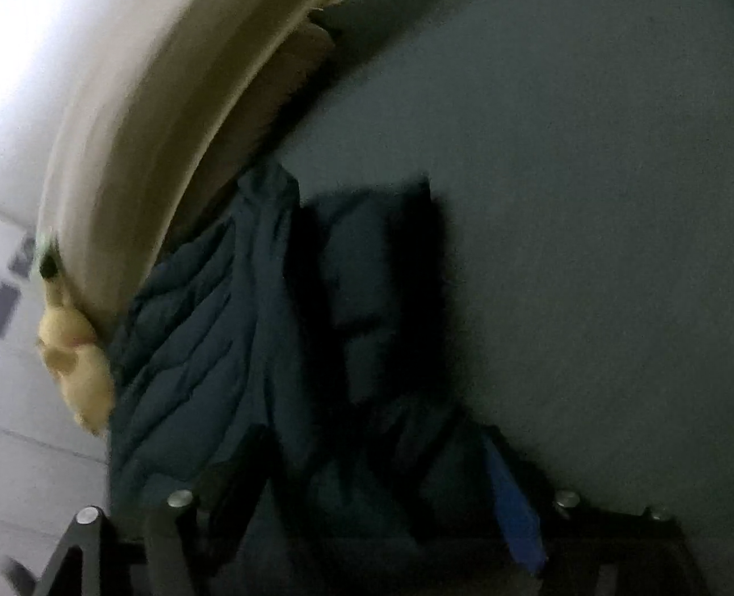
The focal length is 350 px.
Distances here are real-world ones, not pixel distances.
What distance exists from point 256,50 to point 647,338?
0.52 metres

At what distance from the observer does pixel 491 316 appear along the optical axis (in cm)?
15.1

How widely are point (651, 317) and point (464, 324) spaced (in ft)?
0.28

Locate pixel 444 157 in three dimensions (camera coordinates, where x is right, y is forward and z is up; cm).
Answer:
(5.2, 21.9, 9.6)

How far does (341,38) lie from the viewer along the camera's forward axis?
22.72 inches

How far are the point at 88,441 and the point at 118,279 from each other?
3.683ft

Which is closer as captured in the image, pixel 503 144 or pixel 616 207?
pixel 616 207

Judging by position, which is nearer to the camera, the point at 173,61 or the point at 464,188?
the point at 464,188

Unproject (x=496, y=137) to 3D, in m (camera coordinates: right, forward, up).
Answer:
(0.082, 0.195, 0.105)

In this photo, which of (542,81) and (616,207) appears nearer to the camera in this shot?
(616,207)

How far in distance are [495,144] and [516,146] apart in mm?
16

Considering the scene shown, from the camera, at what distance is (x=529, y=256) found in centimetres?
15.0

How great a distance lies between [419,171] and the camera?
230 millimetres

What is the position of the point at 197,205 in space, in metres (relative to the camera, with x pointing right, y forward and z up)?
(-0.310, 0.572, 0.176)

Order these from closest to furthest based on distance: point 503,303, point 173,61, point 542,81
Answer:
1. point 503,303
2. point 542,81
3. point 173,61

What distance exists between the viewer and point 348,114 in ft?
1.18

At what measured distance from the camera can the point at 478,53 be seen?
253 millimetres

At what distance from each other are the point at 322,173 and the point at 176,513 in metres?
0.32

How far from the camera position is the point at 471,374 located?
14.6 cm

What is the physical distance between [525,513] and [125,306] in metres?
0.78

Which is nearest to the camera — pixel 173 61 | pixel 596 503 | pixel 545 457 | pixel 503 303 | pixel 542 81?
pixel 596 503

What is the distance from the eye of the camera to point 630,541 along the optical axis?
0.05m

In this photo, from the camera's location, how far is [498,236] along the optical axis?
6.56 inches
